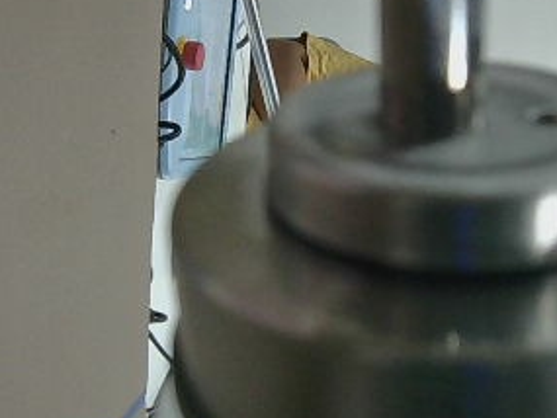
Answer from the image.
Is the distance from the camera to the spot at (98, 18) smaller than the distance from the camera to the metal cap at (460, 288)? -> nope
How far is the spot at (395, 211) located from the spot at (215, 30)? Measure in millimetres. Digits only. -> 893
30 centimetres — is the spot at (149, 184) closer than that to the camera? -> nope
